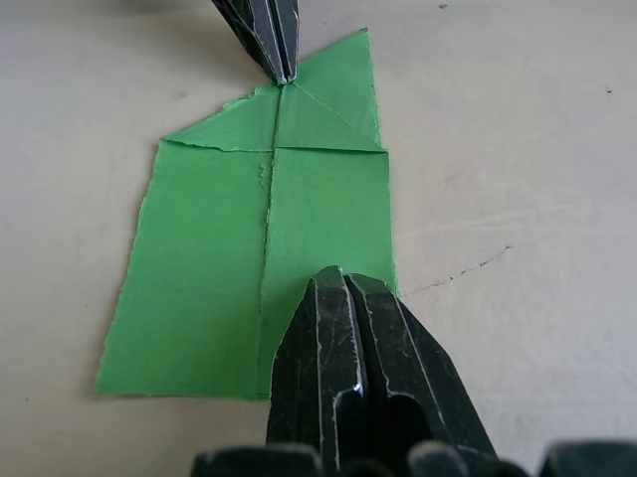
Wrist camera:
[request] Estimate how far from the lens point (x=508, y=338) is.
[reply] Its depth is about 4.0 in.
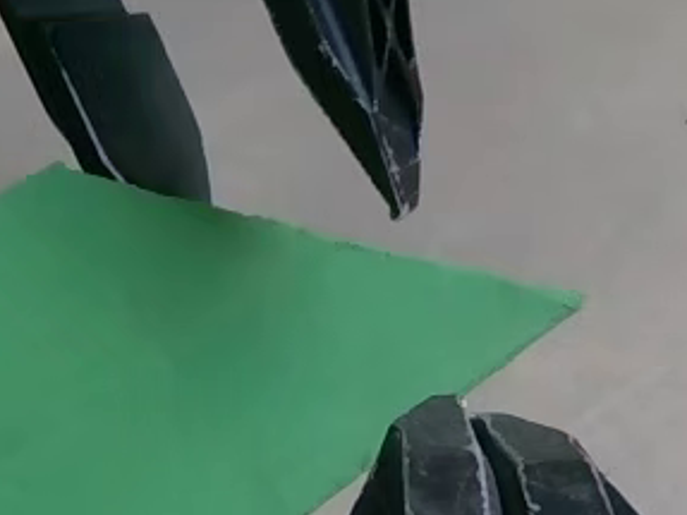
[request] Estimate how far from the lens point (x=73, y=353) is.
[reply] Its depth is about 5.8 in.
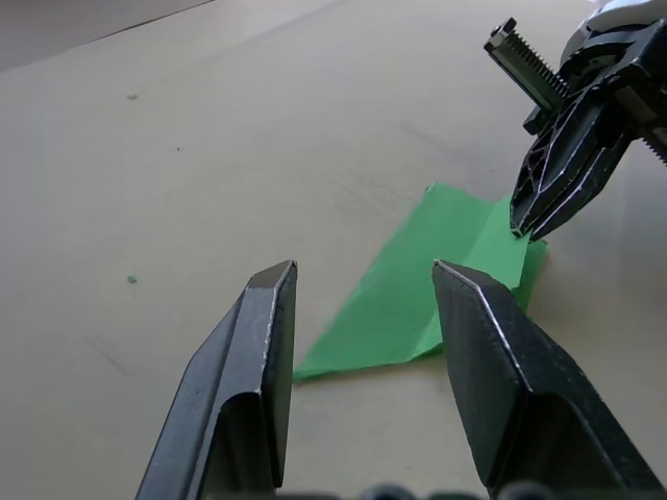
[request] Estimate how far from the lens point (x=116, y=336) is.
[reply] Its depth is about 5.8 in.
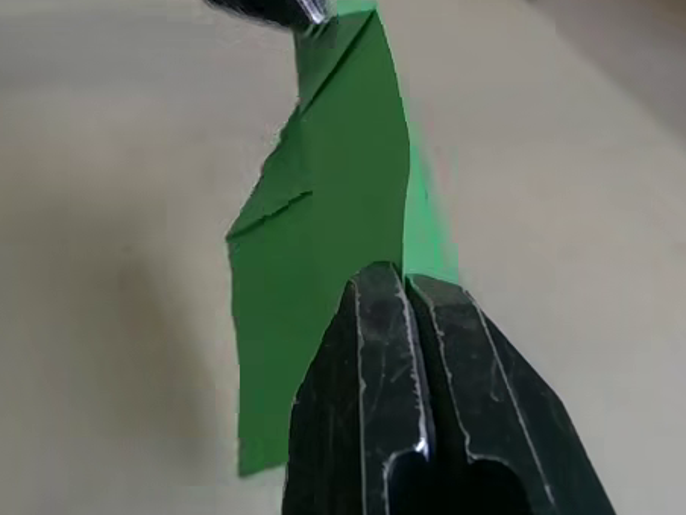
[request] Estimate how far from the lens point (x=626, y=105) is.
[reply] Its depth is about 10.5 in.
